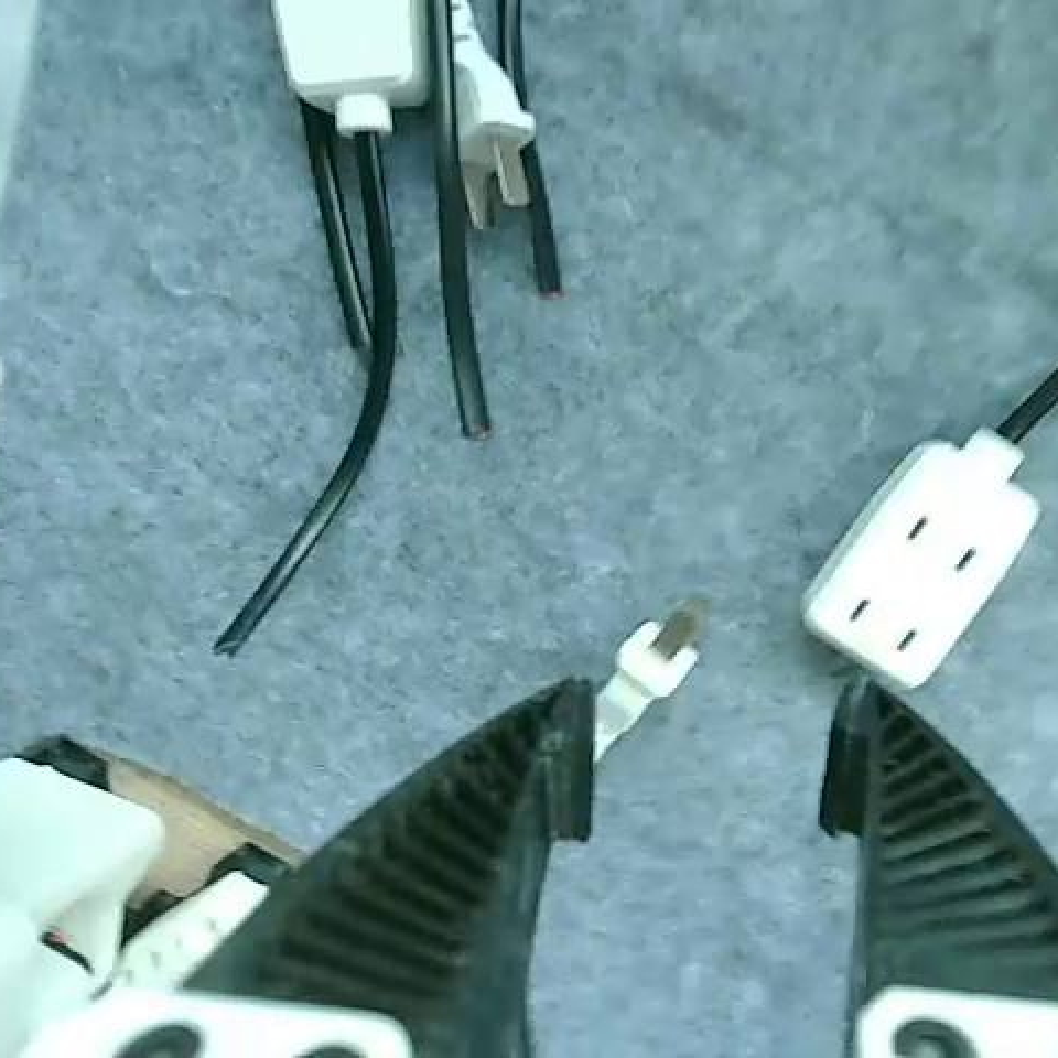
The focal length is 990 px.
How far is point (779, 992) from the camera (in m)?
0.235
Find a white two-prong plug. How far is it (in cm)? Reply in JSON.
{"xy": [657, 655], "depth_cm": 21.6}
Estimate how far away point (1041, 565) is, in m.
0.225
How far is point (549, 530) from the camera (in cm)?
23.6
